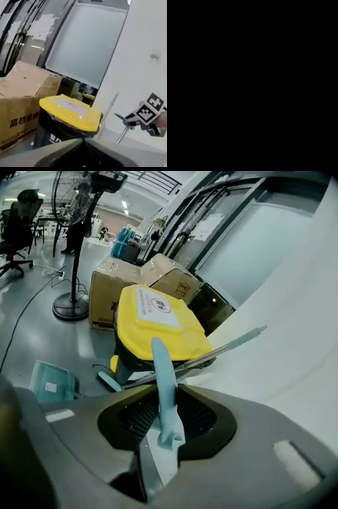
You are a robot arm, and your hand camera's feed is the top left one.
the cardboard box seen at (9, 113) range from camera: 47cm.
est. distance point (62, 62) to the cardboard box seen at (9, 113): 98cm.
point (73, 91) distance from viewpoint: 151cm.
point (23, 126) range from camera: 63cm.
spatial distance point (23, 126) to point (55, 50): 114cm.
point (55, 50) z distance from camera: 135cm.
